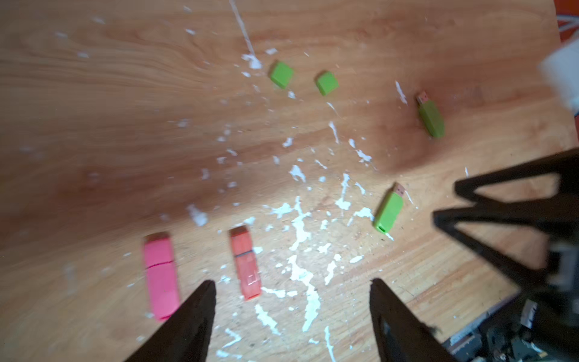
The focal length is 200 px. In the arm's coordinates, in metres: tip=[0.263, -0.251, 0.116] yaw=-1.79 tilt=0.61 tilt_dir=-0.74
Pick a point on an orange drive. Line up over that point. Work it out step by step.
Orange drive: pixel (245, 267)
Spot straight below the gripper: (258, 239)
Gap right in the picture ≈ -0.012 m
Gap up in the picture ≈ -0.019 m
Picture right, in the arm's axes = (cos(yaw), sin(yaw)) = (cos(-1.79), sin(-1.79)) = (-0.217, -0.976)
Picture up, in the arm's axes = (-sin(yaw), cos(yaw)) = (0.976, -0.217)
Move = gap right × picture right + gap up × picture up = -0.012 × (-0.217, -0.976) + (-0.019) × (0.976, -0.217) = (-0.016, 0.016) m
Target = tip + move = (0.263, -0.251) + (-0.016, 0.016) = (0.247, -0.235) m
Distance to move = √((-0.016)² + 0.016²) = 0.023 m
Already lined up (within 0.02 m)? 0.023 ≥ 0.02, so no
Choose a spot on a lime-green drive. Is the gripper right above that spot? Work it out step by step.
Lime-green drive: pixel (388, 210)
Spot straight below the gripper: (258, 239)
Gap right in the picture ≈ 0.144 m
Gap up in the picture ≈ 0.021 m
Picture right, in the arm's axes = (cos(yaw), sin(yaw)) = (cos(-1.79), sin(-1.79)) = (-0.217, -0.976)
Picture up, in the arm's axes = (-sin(yaw), cos(yaw)) = (0.976, -0.217)
Move = gap right × picture right + gap up × picture up = 0.144 × (-0.217, -0.976) + 0.021 × (0.976, -0.217) = (-0.011, -0.145) m
Target = tip + move = (0.263, -0.251) + (-0.011, -0.145) = (0.252, -0.396) m
Distance to move = √((-0.011)² + (-0.145)²) = 0.145 m
Lined up (within 0.02 m)? 0.145 ≥ 0.02, so no
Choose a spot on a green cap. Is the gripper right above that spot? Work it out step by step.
Green cap: pixel (281, 74)
Spot straight below the gripper: (258, 239)
Gap right in the picture ≈ 0.020 m
Gap up in the picture ≈ 0.147 m
Picture right, in the arm's axes = (cos(yaw), sin(yaw)) = (cos(-1.79), sin(-1.79)) = (-0.217, -0.976)
Picture up, in the arm's axes = (-sin(yaw), cos(yaw)) = (0.976, -0.217)
Move = gap right × picture right + gap up × picture up = 0.020 × (-0.217, -0.976) + 0.147 × (0.976, -0.217) = (0.139, -0.051) m
Target = tip + move = (0.263, -0.251) + (0.139, -0.051) = (0.402, -0.302) m
Distance to move = √(0.139² + (-0.051)²) = 0.148 m
Lined up (within 0.02 m)? 0.148 ≥ 0.02, so no
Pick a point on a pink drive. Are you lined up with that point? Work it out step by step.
Pink drive: pixel (161, 276)
Spot straight below the gripper: (258, 239)
Gap right in the picture ≈ -0.077 m
Gap up in the picture ≈ -0.019 m
Picture right, in the arm's axes = (cos(yaw), sin(yaw)) = (cos(-1.79), sin(-1.79)) = (-0.217, -0.976)
Picture up, in the arm's axes = (-sin(yaw), cos(yaw)) = (0.976, -0.217)
Move = gap right × picture right + gap up × picture up = -0.077 × (-0.217, -0.976) + (-0.019) × (0.976, -0.217) = (-0.002, 0.079) m
Target = tip + move = (0.263, -0.251) + (-0.002, 0.079) = (0.261, -0.172) m
Distance to move = √((-0.002)² + 0.079²) = 0.079 m
Lined up (within 0.02 m)? 0.079 ≥ 0.02, so no
